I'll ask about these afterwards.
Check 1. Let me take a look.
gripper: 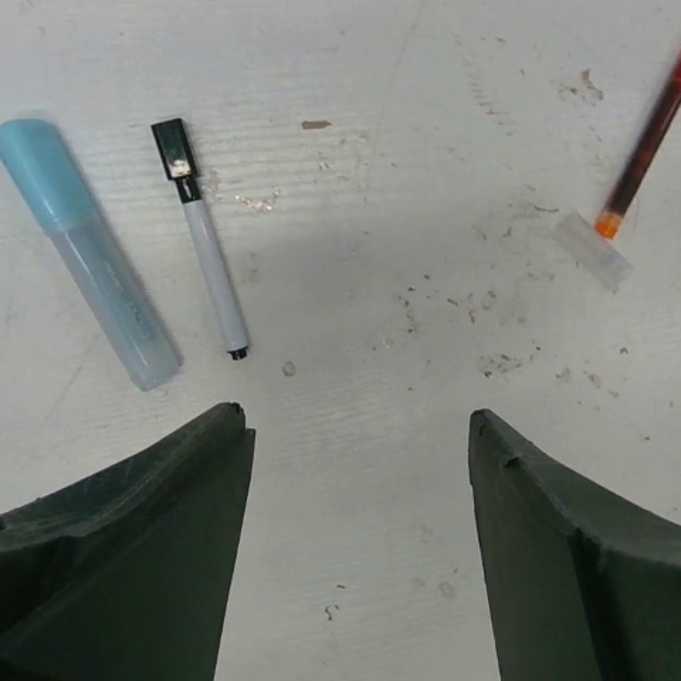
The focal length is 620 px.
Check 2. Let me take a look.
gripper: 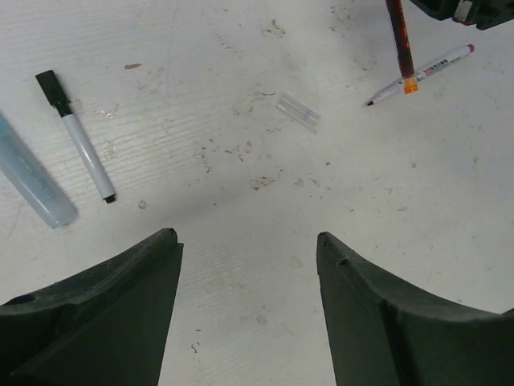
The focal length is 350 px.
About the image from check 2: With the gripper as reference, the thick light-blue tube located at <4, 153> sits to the left.
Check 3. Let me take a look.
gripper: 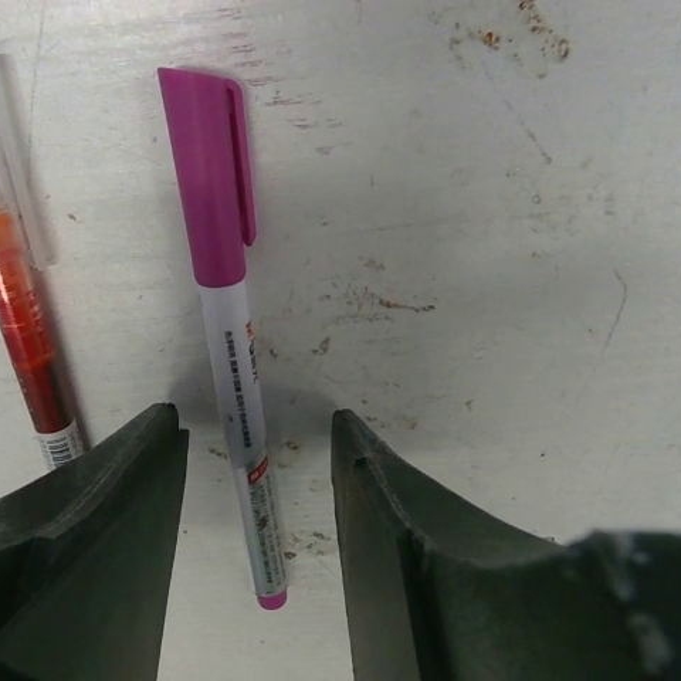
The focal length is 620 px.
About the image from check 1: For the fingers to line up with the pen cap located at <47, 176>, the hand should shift 12.7 cm left.
